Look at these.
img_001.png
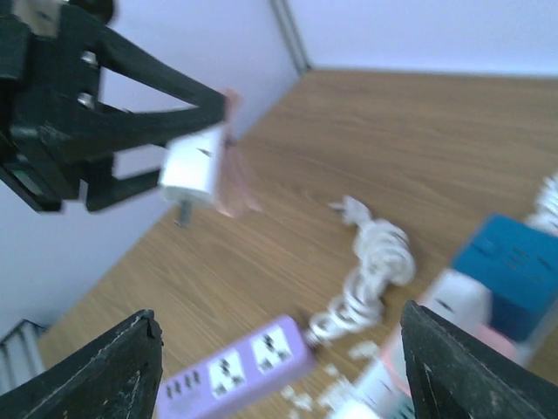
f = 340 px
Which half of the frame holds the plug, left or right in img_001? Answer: Left.
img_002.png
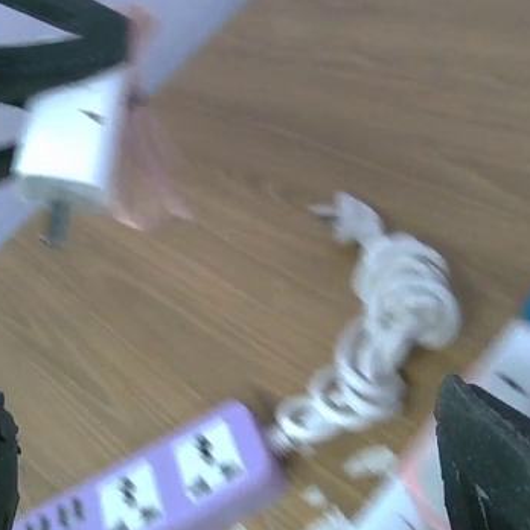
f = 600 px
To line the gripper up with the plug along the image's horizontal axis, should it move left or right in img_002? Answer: Left.
